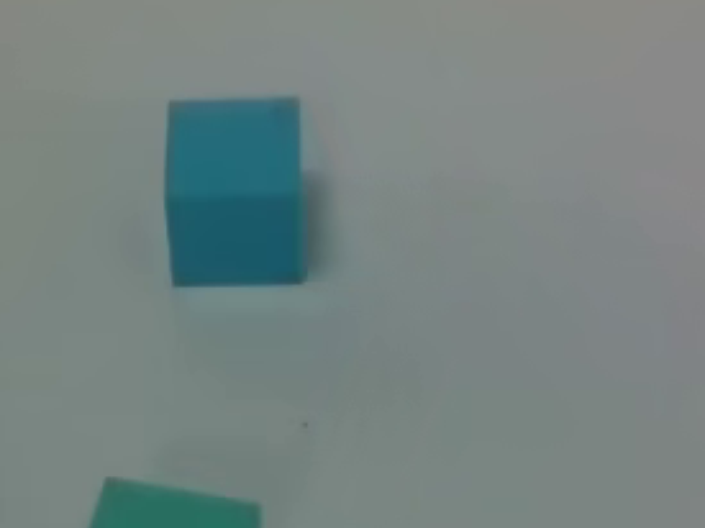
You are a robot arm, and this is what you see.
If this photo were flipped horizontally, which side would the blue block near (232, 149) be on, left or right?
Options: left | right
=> right
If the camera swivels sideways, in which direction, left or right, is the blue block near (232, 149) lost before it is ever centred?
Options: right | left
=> right
